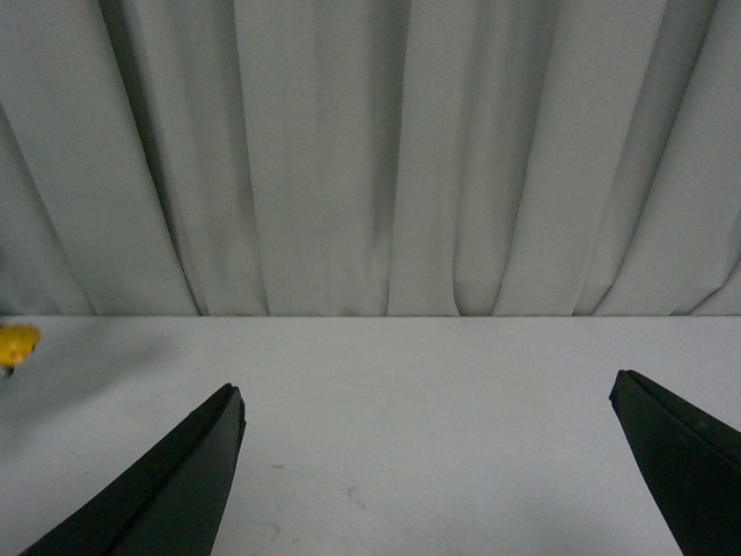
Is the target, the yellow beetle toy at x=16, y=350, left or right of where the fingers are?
Should be left.

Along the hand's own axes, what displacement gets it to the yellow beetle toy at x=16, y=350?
Shift 27.7 cm to the left, 14.7 cm down and 19.7 cm forward.

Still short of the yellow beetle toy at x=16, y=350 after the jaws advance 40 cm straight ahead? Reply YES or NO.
NO

